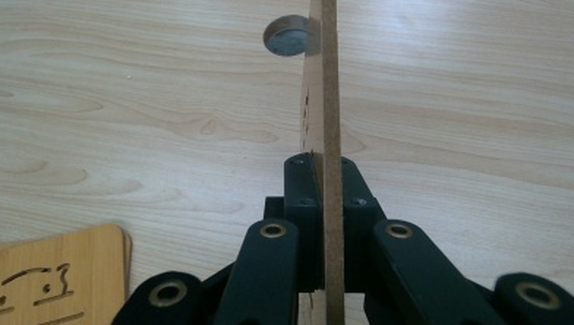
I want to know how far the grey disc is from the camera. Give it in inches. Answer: Roughly 12.2 inches.
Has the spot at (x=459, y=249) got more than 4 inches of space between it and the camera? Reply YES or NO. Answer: YES
